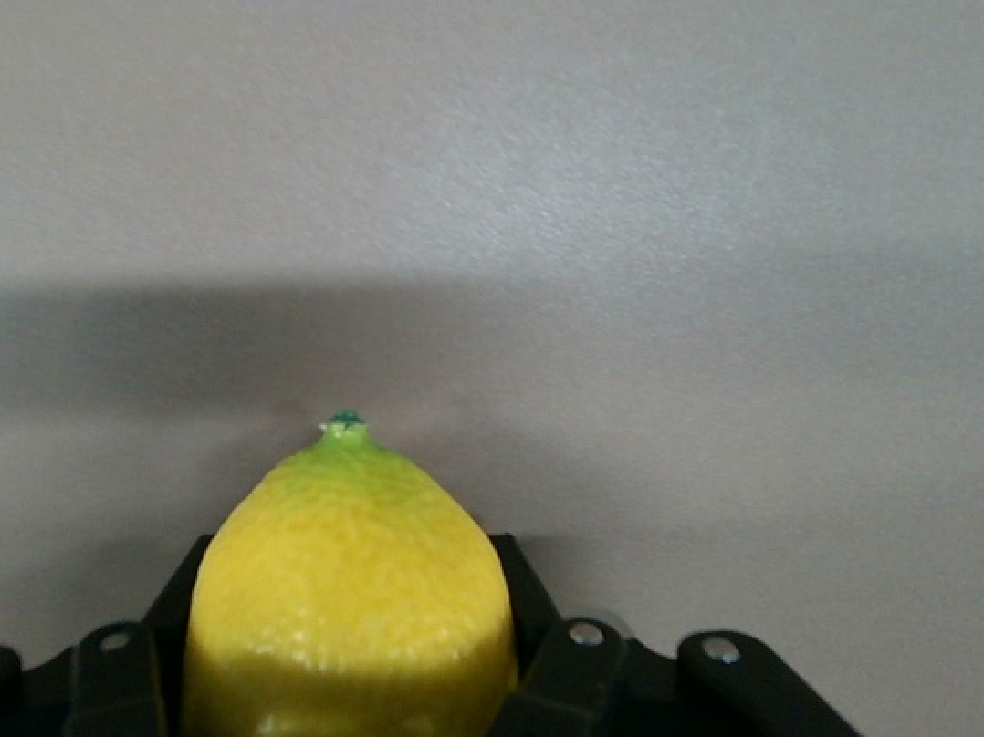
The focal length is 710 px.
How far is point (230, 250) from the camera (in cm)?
16.0
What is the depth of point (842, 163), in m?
0.16
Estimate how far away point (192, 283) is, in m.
0.16
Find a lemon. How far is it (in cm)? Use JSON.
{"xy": [351, 606], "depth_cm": 10.9}
